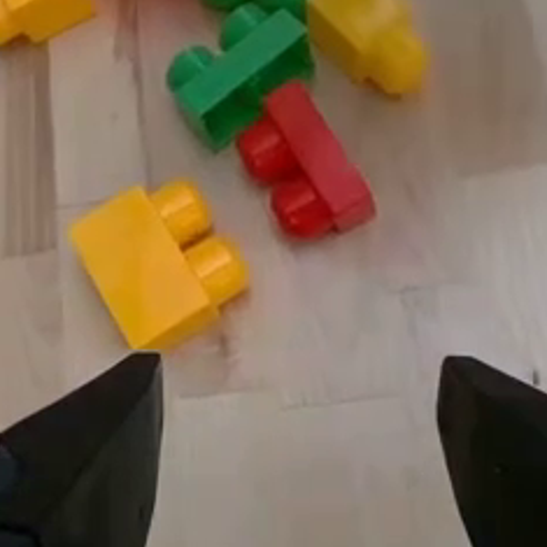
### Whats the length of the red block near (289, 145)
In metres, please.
0.062 m

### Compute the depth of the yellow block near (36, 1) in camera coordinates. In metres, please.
0.361 m

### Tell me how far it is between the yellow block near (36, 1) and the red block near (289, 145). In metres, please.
0.147 m

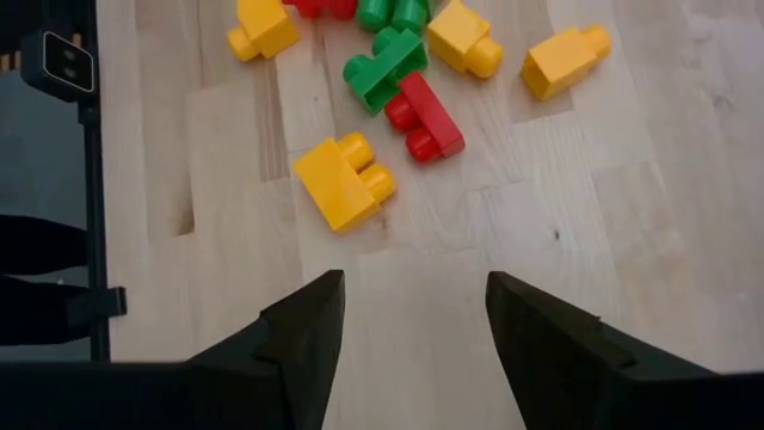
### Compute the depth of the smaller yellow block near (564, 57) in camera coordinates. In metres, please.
0.272 m

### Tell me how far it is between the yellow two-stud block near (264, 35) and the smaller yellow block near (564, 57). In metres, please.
0.237 m

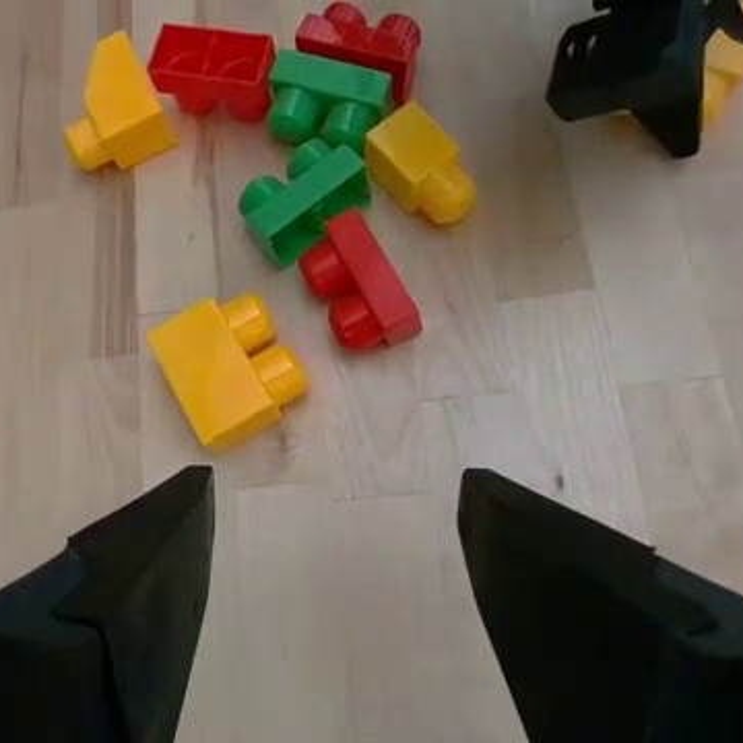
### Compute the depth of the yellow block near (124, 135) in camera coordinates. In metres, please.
0.362 m

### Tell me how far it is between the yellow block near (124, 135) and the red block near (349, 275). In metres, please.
0.150 m

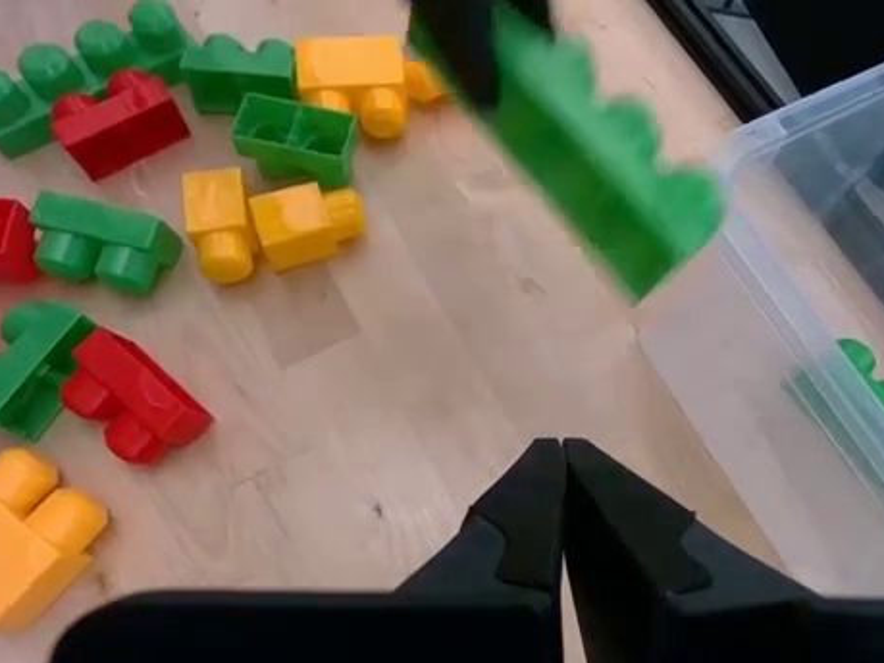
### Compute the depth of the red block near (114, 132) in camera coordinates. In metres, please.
0.344 m

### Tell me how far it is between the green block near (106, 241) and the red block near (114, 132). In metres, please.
0.071 m

